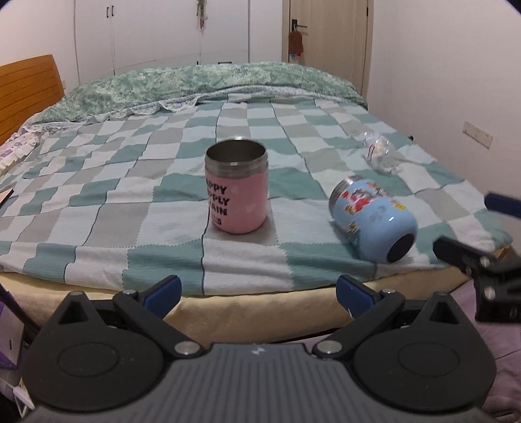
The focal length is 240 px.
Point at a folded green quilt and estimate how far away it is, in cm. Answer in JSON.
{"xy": [202, 85], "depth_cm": 94.2}
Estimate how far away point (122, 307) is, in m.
0.08
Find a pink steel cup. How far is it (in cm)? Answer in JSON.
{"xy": [237, 189], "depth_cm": 28.0}
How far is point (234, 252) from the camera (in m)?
0.28
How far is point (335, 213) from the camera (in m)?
0.31
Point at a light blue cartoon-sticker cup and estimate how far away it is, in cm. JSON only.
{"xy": [374, 218], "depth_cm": 25.3}
